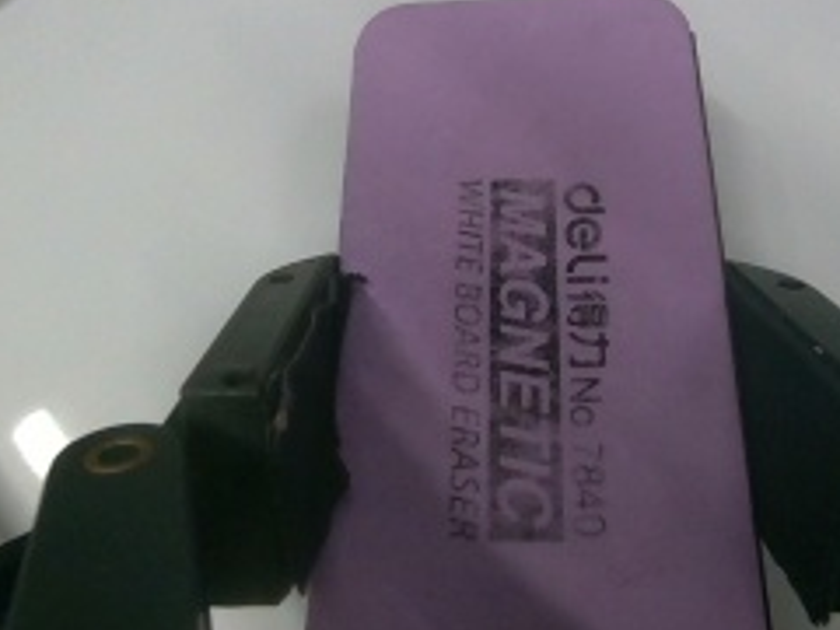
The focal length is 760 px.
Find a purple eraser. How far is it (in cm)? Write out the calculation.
Location: (540, 565)
Edges: (344, 346), (726, 346)
Apparent size = 726 − 344 = 382 px
Real size ≈ 4.2 cm
Distance from the camera = focal length × real size ÷ apparent size = 760 × 4.2 ÷ 382 = 8.4 cm
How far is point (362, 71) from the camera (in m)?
0.099
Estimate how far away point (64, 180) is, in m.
0.148
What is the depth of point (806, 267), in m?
0.126
